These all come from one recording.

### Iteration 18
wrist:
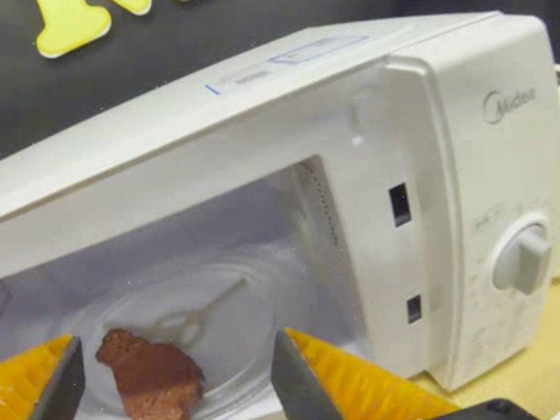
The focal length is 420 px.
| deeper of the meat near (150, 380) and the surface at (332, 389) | the meat near (150, 380) |
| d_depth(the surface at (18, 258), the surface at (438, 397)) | 5 cm |

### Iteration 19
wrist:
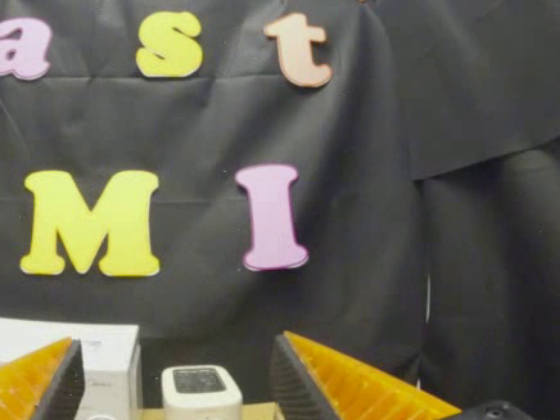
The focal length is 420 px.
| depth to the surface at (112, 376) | 51 cm |
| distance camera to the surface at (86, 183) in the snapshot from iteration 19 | 98 cm |
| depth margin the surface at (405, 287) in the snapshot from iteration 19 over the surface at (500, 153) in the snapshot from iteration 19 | 27 cm |
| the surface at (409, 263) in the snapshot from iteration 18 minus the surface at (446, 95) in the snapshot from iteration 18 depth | 7 cm |
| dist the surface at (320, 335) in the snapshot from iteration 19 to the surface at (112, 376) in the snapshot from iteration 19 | 67 cm |
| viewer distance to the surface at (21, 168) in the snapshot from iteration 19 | 91 cm |
